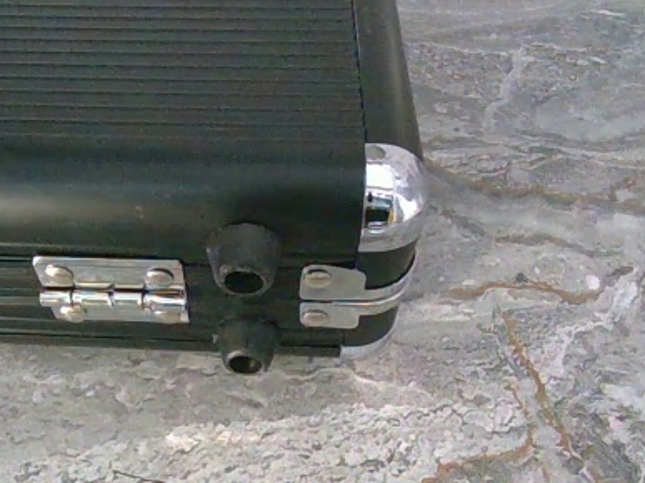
The depth of the surface at (10, 448) is 150mm.
The surface at (607, 395) lies at roughly 176mm from the camera.
Along the camera's viewing axis, the surface at (90, 340) is 156mm out.
From where the picture was taken, the surface at (42, 437) is about 153mm away.
The camera's distance to the surface at (624, 160) comes out to 238mm.
The distance of the surface at (42, 437) from the surface at (384, 298) is about 90mm.
In camera coordinates, the surface at (384, 298) has a depth of 147mm.
